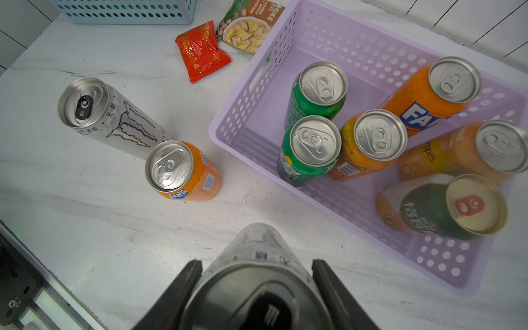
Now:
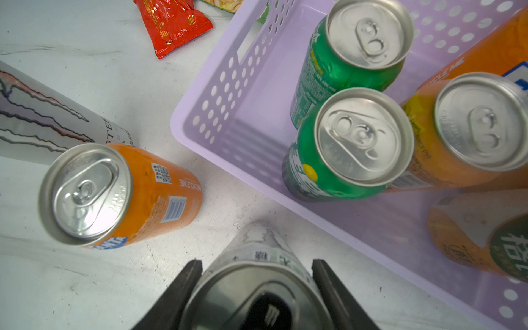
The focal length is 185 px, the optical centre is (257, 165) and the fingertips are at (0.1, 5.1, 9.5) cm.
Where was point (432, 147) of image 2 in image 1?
[353, 148]
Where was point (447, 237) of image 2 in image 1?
[383, 211]
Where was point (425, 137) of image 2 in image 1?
[350, 143]
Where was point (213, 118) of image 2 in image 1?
[232, 127]
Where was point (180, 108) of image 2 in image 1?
[214, 121]
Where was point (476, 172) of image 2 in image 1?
[374, 162]
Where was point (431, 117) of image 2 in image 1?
[352, 132]
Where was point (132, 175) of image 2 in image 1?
[193, 158]
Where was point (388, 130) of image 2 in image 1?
[329, 138]
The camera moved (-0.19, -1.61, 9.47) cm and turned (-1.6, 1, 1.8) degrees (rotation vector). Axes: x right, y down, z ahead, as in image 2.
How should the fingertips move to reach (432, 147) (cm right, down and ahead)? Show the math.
In image 1: (353, 148)
Lens distortion: small
Corrected for the turn = (353, 148) rotated by (1.6, -1, -1.8) degrees = (349, 140)
Shift in x = 349 − 432 = -83 px
Pixels from centre = 349 − 257 = 92 px
Depth = (focal length × move right − pixels from centre × move ahead) ÷ shift = (185 × (-0.19) − 92 × 9.47) ÷ (-83) = (-35.15 − 871.24) ÷ (-83) = -906.39 ÷ (-83) = 10.9 cm
Right of the camera = (x − centre x) × depth ÷ focal length = (432 − 257) × 10.9 ÷ 185 = 10.3 cm
Down from the camera = (y − centre y) × depth ÷ focal length = (147 − 165) × 10.9 ÷ 185 = -1.1 cm
Offset = (right, down, depth) − fingertips = (10.3, -1.1, 10.9) − (0.1, 5.1, 9.5) = (10.2, -6.2, 1.4) cm
Would the fingertips close on that exact spot? no
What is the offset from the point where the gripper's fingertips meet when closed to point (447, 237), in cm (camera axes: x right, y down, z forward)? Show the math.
In image 1: (383, 211)
Lens distortion: small
Corrected for the turn = (383, 211) rotated by (1.6, -1, -1.8) degrees = (379, 201)
Shift in x = 379 − 447 = -68 px
Pixels from centre = 379 − 257 = 122 px
Depth = (focal length × move right − pixels from centre × move ahead) ÷ shift = (185 × (-0.19) − 122 × 9.47) ÷ (-68) = (-35.15 − 1155.34) ÷ (-68) = -1190.49 ÷ (-68) = 17.5 cm
Right of the camera ≈ 18.0 cm
Down from the camera ≈ 6.5 cm
Offset = (right, down, depth) − fingertips = (18.0, 6.5, 17.5) − (0.1, 5.1, 9.5) = (17.9, 1.4, 8.0) cm
Would the fingertips close on that exact spot? no
